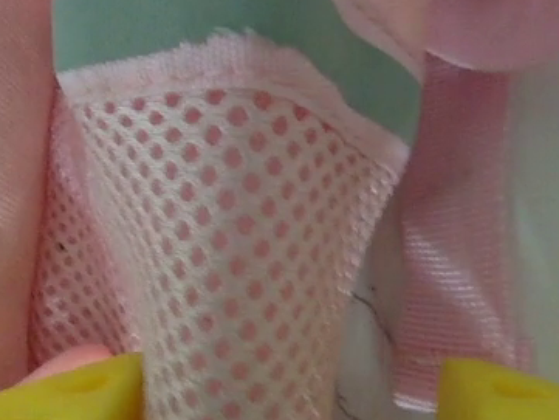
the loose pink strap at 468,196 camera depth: 0.11 m
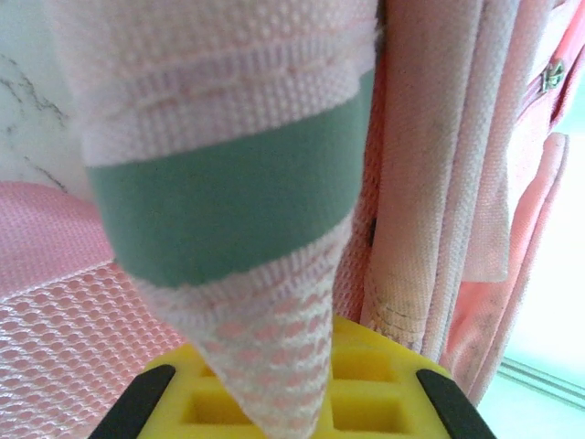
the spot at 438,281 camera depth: 0.09 m
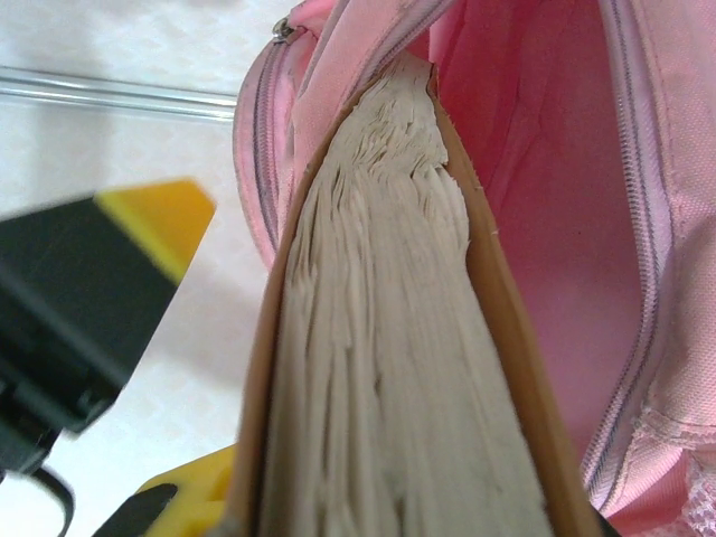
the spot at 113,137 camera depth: 0.64 m
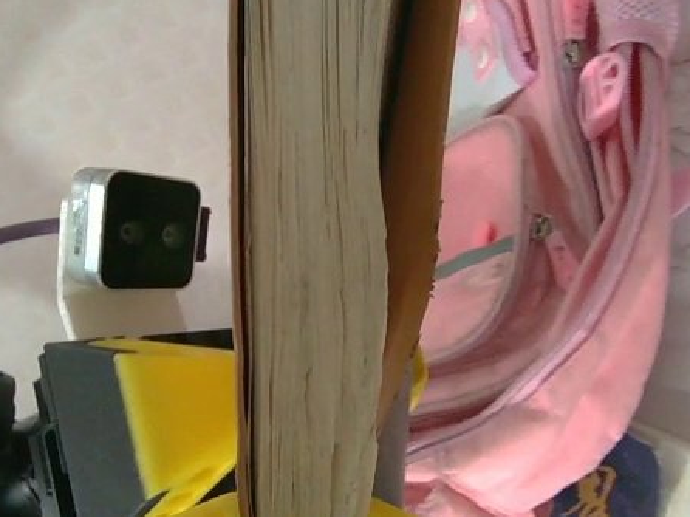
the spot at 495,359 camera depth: 0.33 m
